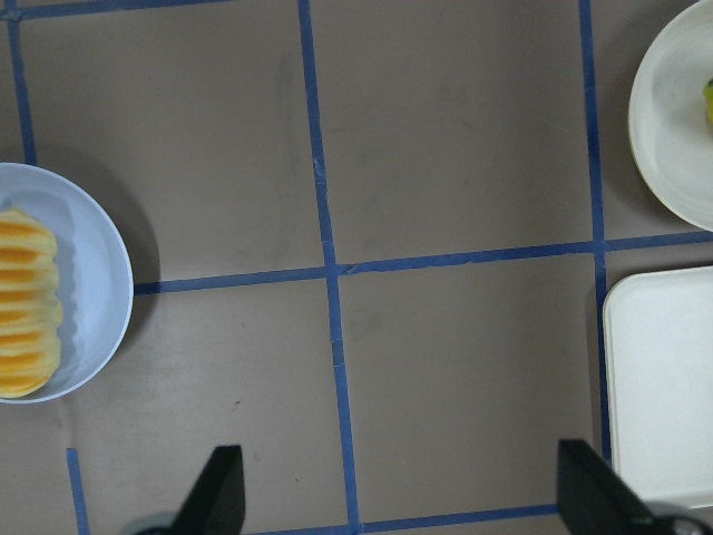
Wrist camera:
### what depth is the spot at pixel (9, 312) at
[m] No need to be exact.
0.40

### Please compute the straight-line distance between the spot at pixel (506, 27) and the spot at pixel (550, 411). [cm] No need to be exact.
34

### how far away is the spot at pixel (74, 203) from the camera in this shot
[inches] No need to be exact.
17

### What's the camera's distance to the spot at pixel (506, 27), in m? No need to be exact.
0.44

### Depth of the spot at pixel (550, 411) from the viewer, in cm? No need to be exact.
47

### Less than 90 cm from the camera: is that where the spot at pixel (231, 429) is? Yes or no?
Yes.

